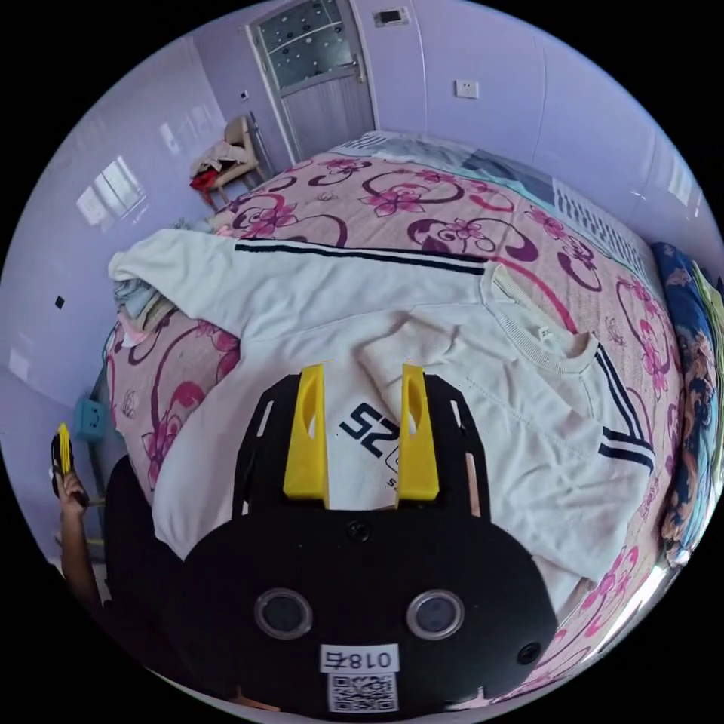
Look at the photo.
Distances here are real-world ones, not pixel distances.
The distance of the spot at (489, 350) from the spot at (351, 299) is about 0.172 m.
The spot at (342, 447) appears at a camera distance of 0.191 m.
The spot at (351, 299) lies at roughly 0.257 m from the camera.
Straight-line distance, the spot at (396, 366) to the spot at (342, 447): 0.092 m.
